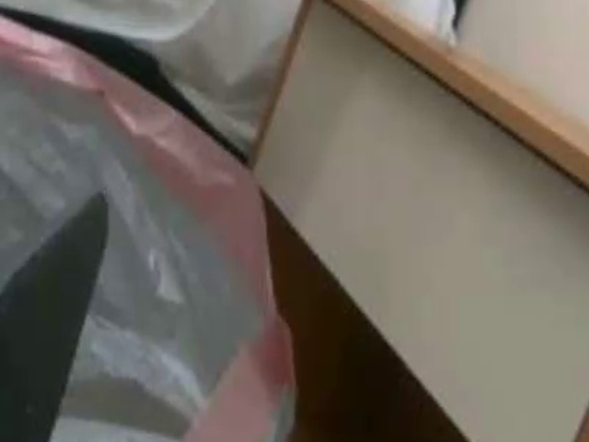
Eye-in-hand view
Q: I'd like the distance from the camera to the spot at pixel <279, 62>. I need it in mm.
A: 727 mm.
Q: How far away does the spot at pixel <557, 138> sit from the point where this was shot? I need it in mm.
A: 429 mm.
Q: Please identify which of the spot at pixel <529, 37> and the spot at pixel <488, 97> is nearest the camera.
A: The spot at pixel <488, 97>.
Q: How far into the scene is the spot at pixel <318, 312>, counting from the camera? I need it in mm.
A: 843 mm.
